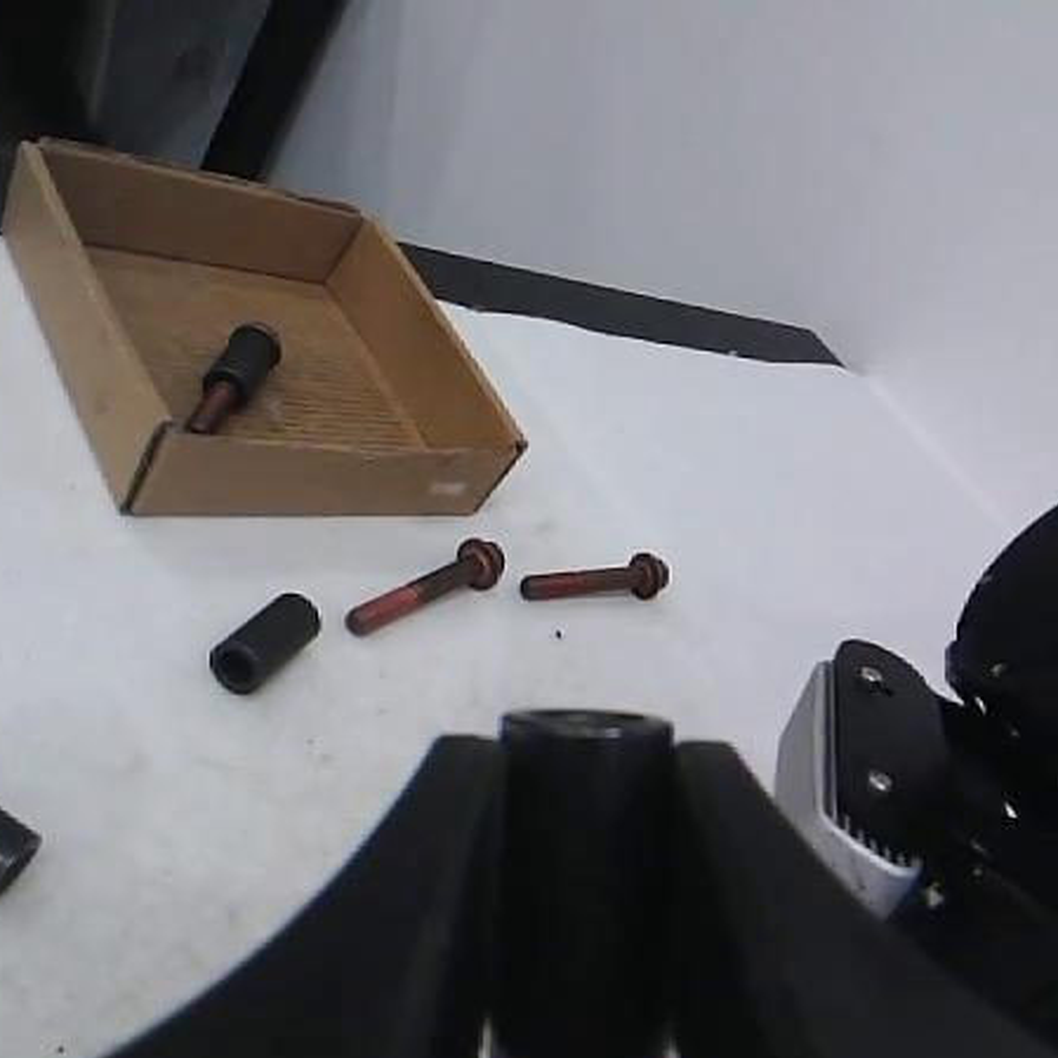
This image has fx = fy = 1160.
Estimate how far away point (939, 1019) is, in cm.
7.1
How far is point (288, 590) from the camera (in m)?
0.388
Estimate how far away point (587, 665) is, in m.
0.445
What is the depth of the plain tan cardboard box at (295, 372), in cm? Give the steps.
Physical size ≈ 17.7 cm
Endpoints: (36, 314), (514, 421)
Apparent size = sqrt((514 - 36)^2 + (421 - 314)^2) = 490 px
Depth = focal length * physical size / apparent size = 1160 * 17.7 / 490 = 41.9 cm
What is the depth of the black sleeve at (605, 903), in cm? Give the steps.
Physical size ≈ 1.6 cm
Endpoints: (500, 901), (668, 905)
Apparent size = sqrt((668 - 500)^2 + (905 - 901)^2) = 168 px
Depth = focal length * physical size / apparent size = 1160 * 1.6 / 168 = 11.0 cm
